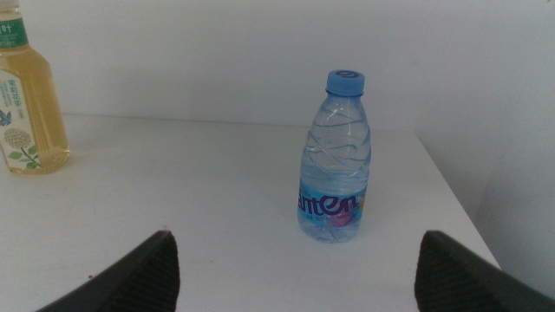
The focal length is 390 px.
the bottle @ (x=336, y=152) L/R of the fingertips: right
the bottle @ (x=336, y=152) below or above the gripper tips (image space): above
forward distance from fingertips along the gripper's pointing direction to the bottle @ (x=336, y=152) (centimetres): 23
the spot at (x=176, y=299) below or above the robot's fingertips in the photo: below
